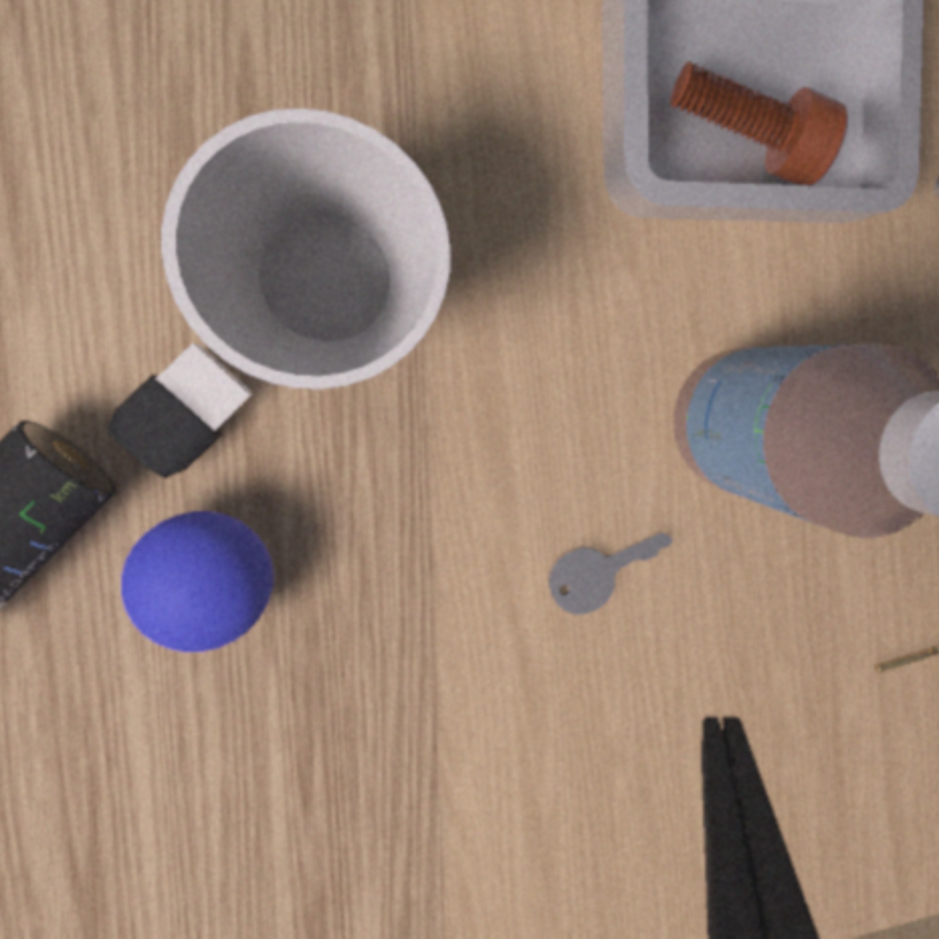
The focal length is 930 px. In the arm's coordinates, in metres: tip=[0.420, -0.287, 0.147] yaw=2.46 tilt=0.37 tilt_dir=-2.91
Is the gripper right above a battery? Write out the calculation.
Battery: pixel (19, 515)
Where the gripper would land: (530, 529)
Error right in the image ≈ -0.150 m
Error up in the image ≈ 0.018 m
Image right, in the arm's axes = (cos(yaw), sin(yaw)) = (cos(2.46), sin(2.46)) = (-0.777, 0.630)
Image up, in the arm's axes = (-sin(yaw), cos(yaw)) = (-0.630, -0.777)
Move = error right * image right + error up * image up = -0.150 * (-0.777, 0.630) + 0.018 * (-0.630, -0.777) = (0.105, -0.108) m
Goal = tip + move = (0.420, -0.287) + (0.105, -0.108) = (0.525, -0.395) m
Length of the move = sqrt(0.105^2 + (-0.108)^2) = 0.151 m
Lined up (within 0.02 m)? 0.151 >= 0.02, so no
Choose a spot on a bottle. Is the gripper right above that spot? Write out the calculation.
Bottle: pixel (847, 437)
Where the gripper would land: (530, 529)
Error right in the image ≈ 0.063 m
Error up in the image ≈ 0.042 m
Image right, in the arm's axes = (cos(yaw), sin(yaw)) = (cos(2.46), sin(2.46)) = (-0.777, 0.630)
Image up, in the arm's axes = (-sin(yaw), cos(yaw)) = (-0.630, -0.777)
Move = error right * image right + error up * image up = 0.063 * (-0.777, 0.630) + 0.042 * (-0.630, -0.777) = (-0.075, 0.007) m
Goal = tip + move = (0.420, -0.287) + (-0.075, 0.007) = (0.345, -0.280) m
Length of the move = sqrt((-0.075)^2 + 0.007^2) = 0.075 m
Lined up (within 0.02 m)? 0.075 >= 0.02, so no
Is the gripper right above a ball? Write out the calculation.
Ball: pixel (196, 582)
Where the gripper would land: (530, 529)
Error right in the image ≈ -0.103 m
Error up in the image ≈ -0.001 m
Image right, in the arm's axes = (cos(yaw), sin(yaw)) = (cos(2.46), sin(2.46)) = (-0.777, 0.630)
Image up, in the arm's axes = (-sin(yaw), cos(yaw)) = (-0.630, -0.777)
Move = error right * image right + error up * image up = -0.103 * (-0.777, 0.630) + (-0.001) * (-0.630, -0.777) = (0.081, -0.064) m
Goal = tip + move = (0.420, -0.287) + (0.081, -0.064) = (0.501, -0.351) m
Length of the move = sqrt(0.081^2 + (-0.064)^2) = 0.103 m
Lined up (within 0.02 m)? 0.103 >= 0.02, so no
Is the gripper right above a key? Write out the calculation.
Key: pixel (596, 572)
Where the gripper would land: (530, 529)
Error right in the image ≈ 0.023 m
Error up in the image ≈ -0.016 m
Image right, in the arm's axes = (cos(yaw), sin(yaw)) = (cos(2.46), sin(2.46)) = (-0.777, 0.630)
Image up, in the arm's axes = (-sin(yaw), cos(yaw)) = (-0.630, -0.777)
Move = error right * image right + error up * image up = 0.023 * (-0.777, 0.630) + (-0.016) * (-0.630, -0.777) = (-0.008, 0.027) m
Goal = tip + move = (0.420, -0.287) + (-0.008, 0.027) = (0.412, -0.260) m
Length of the move = sqrt((-0.008)^2 + 0.027^2) = 0.028 m
Lined up (within 0.02 m)? 0.028 >= 0.02, so no
